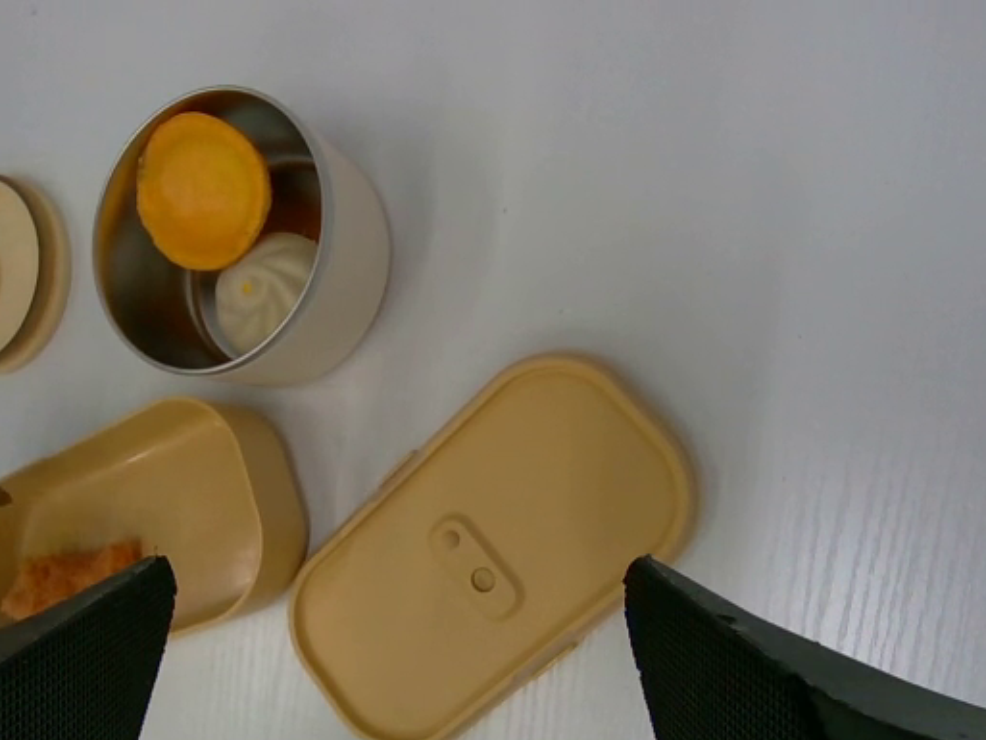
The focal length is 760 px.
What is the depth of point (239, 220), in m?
0.306
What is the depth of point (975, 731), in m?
0.069
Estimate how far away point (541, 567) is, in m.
0.298
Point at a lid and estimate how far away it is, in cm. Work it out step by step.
Location: (493, 548)
Edge pixels: (328, 697), (646, 412)
Size in pixels = sqrt((646 - 328)^2 + (697 - 412)^2) = 427 px
Real size: about 18.4 cm
Depth = focal length * real size / size in pixels = 760 * 18.4 / 427 = 32.7 cm
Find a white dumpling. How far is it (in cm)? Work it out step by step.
Location: (262, 287)
Edge pixels: (219, 329), (308, 241)
Size in pixels = sqrt((308 - 219)^2 + (329 - 241)^2) = 125 px
Real size: about 5.5 cm
Depth = focal length * real size / size in pixels = 760 * 5.5 / 125 = 33.4 cm
